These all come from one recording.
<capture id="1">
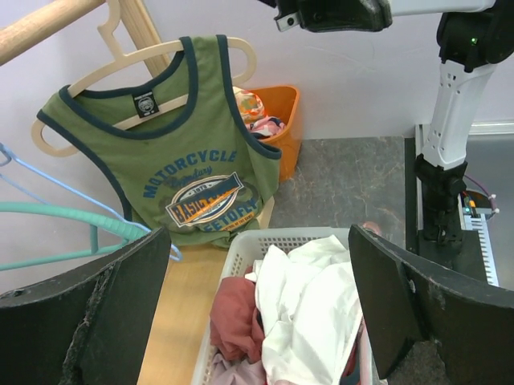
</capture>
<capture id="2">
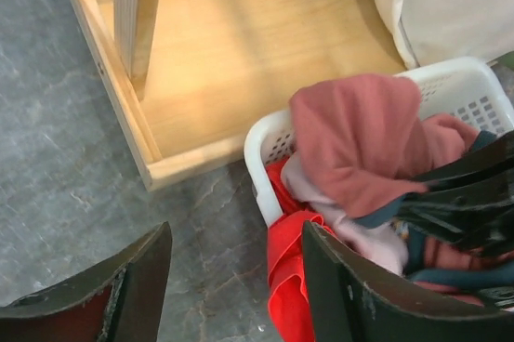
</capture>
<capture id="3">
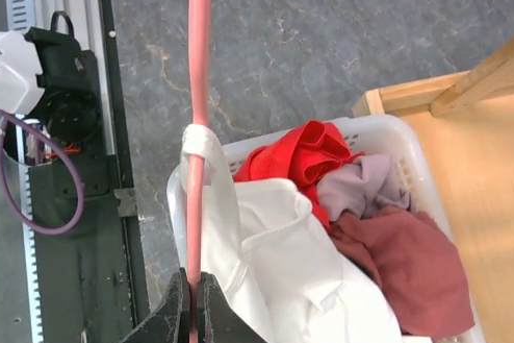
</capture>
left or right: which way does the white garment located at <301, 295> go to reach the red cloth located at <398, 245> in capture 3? Right.
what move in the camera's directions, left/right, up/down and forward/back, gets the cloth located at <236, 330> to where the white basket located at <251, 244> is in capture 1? Right by 1.8cm, up by 11.2cm and forward by 16.4cm.
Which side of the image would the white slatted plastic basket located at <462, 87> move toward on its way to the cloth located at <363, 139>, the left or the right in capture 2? Left.
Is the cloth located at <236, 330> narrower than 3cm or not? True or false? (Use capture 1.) False.
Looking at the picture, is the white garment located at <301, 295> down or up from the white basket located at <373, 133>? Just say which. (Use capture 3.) Down.
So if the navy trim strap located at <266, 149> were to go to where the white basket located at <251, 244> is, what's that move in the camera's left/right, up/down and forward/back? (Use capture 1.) Left by 3.4cm, down by 20.0cm and forward by 0.4cm.
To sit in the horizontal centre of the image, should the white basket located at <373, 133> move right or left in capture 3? Left.
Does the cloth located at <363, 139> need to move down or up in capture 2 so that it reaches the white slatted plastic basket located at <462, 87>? Up.
